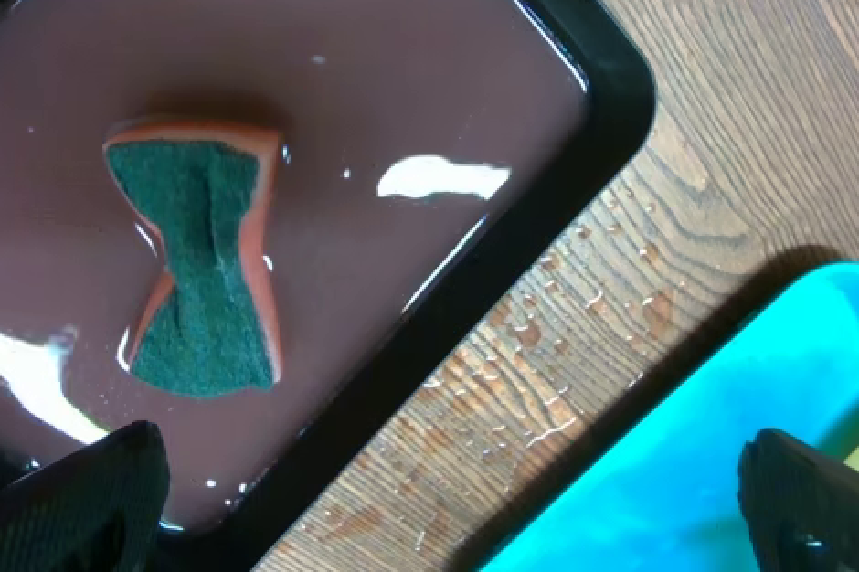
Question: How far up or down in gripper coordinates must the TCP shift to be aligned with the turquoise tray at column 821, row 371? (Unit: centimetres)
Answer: 14 cm down

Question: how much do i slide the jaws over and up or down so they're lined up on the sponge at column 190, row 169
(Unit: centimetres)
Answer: 8 cm to the left / 1 cm up

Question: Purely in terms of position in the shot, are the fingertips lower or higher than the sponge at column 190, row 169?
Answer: lower

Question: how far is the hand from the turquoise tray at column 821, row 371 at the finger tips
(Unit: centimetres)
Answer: 31 cm

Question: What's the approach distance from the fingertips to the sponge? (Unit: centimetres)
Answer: 10 cm

